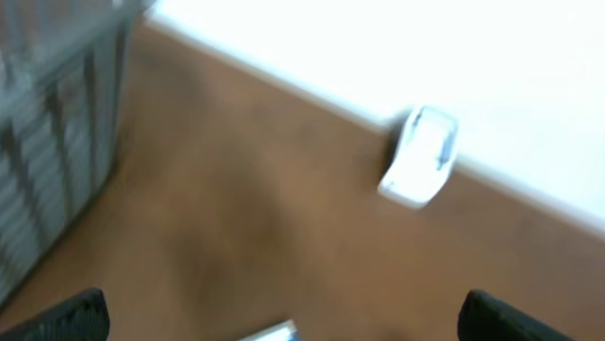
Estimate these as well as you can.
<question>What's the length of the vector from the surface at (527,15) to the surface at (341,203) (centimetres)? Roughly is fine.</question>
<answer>36</answer>
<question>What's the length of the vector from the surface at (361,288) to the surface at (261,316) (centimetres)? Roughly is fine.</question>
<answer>14</answer>
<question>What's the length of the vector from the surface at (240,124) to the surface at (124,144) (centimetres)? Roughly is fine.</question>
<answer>17</answer>
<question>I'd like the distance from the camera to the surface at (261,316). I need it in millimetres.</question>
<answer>419</answer>
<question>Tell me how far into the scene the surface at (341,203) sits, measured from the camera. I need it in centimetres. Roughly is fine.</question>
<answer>56</answer>
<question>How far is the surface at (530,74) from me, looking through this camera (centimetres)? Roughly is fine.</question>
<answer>56</answer>
